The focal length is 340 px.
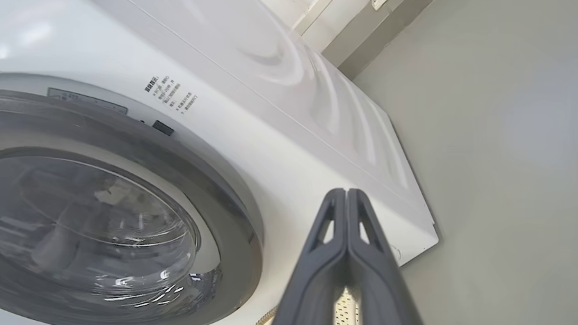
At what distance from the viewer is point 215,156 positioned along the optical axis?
0.41m

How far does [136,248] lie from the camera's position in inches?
22.99

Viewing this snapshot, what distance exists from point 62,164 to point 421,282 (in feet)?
1.73

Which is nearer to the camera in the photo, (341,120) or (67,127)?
(67,127)

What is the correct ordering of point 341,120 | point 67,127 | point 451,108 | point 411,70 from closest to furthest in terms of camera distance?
1. point 67,127
2. point 341,120
3. point 451,108
4. point 411,70

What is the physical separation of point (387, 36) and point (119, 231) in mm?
913

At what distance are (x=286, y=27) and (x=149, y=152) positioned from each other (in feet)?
1.41

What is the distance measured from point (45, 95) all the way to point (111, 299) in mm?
378

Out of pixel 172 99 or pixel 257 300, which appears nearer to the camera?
pixel 172 99

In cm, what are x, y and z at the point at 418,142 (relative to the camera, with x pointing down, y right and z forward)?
(-4.4, 28.9, 72.0)

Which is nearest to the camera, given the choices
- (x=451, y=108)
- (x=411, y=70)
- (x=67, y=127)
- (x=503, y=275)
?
(x=67, y=127)

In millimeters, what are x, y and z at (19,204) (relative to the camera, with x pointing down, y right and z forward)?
(55, -356, 495)

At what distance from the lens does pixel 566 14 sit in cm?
54.6

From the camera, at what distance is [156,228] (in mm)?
534

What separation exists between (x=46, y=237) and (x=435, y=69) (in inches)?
33.38

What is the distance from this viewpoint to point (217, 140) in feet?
1.32

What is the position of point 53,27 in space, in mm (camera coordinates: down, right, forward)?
(-124, -215, 328)

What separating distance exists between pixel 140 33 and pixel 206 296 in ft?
1.24

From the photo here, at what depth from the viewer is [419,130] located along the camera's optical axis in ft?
2.42

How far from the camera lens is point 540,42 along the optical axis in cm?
56.7

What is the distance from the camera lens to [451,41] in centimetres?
80.8

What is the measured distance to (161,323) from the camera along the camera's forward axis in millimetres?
593

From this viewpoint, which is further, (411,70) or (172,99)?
(411,70)
